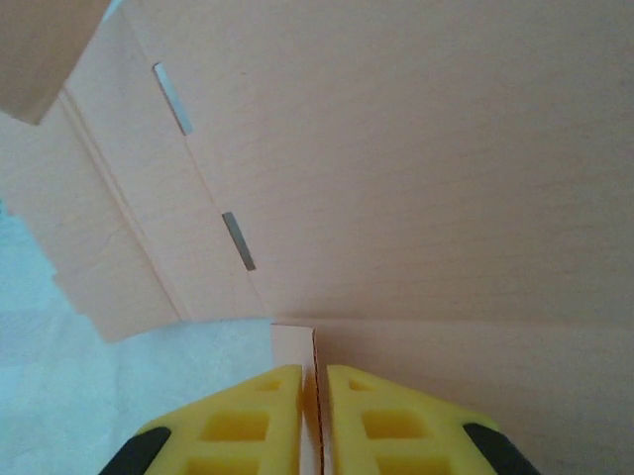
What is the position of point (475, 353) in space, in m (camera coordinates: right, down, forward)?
(0.037, 0.026, 0.086)

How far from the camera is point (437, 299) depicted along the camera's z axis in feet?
0.302

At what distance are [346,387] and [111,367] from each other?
0.172 metres

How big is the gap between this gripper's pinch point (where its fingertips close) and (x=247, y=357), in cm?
5.2

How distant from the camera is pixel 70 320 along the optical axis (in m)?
0.243

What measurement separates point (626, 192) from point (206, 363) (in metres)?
0.141

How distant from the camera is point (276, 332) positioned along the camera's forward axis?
0.396 feet

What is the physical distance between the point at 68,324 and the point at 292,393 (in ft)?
0.747

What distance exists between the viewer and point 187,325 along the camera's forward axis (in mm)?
163

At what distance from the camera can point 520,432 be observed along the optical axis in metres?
0.080

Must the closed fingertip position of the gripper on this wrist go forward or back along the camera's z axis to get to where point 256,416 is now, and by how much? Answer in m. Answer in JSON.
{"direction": "back", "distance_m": 0.023}

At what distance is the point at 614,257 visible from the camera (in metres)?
0.071

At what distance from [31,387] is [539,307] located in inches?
12.89

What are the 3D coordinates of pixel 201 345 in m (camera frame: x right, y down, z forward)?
(-0.044, 0.043, 0.156)

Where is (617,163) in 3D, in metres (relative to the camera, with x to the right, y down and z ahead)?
(0.057, -0.014, 0.071)

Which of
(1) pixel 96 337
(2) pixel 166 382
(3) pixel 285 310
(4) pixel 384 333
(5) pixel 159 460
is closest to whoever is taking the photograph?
(5) pixel 159 460

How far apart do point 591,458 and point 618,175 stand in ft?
0.174

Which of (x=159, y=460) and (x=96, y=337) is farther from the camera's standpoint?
(x=96, y=337)

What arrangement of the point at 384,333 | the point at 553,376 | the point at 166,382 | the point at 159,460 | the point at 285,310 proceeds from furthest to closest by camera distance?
the point at 166,382 > the point at 285,310 > the point at 384,333 > the point at 553,376 > the point at 159,460

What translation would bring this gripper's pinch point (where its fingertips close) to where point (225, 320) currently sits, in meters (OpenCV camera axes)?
(-0.033, -0.005, 0.053)

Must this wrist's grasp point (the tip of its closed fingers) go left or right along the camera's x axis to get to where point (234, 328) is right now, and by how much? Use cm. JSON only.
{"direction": "left", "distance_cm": 2.9}

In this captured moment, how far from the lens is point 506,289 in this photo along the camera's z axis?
0.082m

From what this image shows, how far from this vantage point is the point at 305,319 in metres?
0.117

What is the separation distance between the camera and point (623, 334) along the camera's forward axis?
0.070 meters

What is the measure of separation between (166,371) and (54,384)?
133 millimetres

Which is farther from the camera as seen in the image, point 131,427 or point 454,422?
point 131,427
